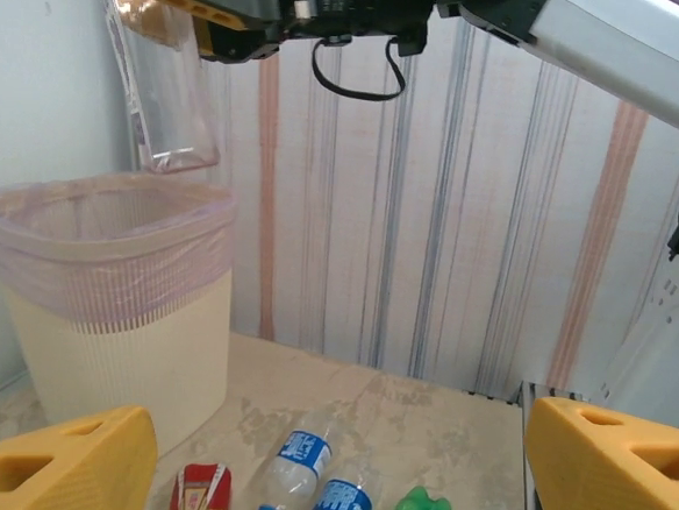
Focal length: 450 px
(1) If I'm looking through this camera, how far away is pixel (411, 30) in cm?
Solution: I'd estimate 31.8 centimeters.
(2) If I'm looking through this camera, how far away is pixel (193, 246) in cm?
Solution: I'd estimate 47.4 centimeters.
(3) If I'm looking through this camera, how far away is pixel (347, 48) in cm?
Solution: I'd estimate 67.8 centimeters.
(4) If I'm looking through this camera, how far away is pixel (522, 267) in cm?
Solution: I'd estimate 69.4 centimeters.
